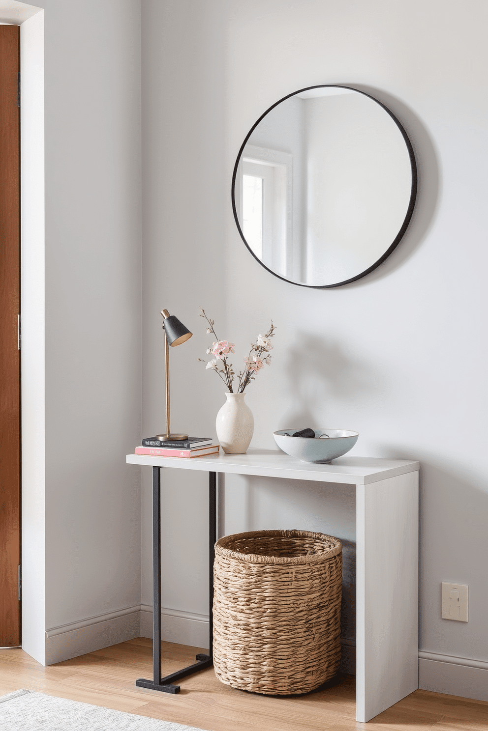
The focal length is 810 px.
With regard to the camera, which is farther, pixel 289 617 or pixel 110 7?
pixel 110 7

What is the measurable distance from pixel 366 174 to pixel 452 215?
0.31 meters

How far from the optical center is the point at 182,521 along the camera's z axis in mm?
2910

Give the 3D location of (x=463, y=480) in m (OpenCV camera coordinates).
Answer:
(0.63, 0.33, 2.33)

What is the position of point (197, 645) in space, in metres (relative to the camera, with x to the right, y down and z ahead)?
(-0.16, 0.98, 2.83)

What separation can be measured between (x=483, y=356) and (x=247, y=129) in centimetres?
112

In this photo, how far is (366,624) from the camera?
2.12 metres

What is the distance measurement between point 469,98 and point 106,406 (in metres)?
1.56

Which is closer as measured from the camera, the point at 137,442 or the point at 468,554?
the point at 468,554

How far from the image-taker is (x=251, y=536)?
8.50 ft

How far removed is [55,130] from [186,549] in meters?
1.51

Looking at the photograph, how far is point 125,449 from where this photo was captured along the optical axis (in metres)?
2.96

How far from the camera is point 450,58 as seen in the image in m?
2.34

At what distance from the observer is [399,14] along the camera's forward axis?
2.43 metres

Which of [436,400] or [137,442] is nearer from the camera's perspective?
[436,400]

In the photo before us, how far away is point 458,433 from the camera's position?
2344mm

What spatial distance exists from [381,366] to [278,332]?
39 centimetres

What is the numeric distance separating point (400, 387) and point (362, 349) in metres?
0.18

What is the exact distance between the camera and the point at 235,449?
2525 mm

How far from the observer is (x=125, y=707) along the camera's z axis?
2256mm

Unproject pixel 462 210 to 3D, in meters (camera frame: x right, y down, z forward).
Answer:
(0.63, -0.45, 2.33)
